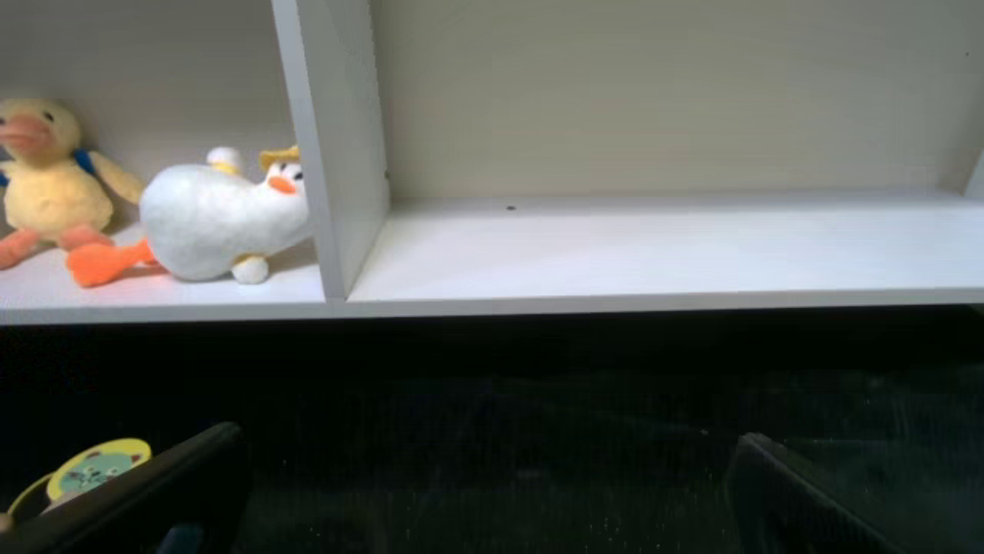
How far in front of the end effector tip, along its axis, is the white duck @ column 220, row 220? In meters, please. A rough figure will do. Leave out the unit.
0.22

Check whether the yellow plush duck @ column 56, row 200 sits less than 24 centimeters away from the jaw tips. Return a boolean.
False

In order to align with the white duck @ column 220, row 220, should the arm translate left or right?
left

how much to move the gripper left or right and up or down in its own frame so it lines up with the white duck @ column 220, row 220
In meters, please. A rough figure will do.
left 0.18; down 0.04

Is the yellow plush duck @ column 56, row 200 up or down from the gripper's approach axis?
down

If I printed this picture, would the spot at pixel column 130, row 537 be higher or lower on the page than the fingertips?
Lower

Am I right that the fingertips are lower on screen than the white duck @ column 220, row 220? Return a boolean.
True

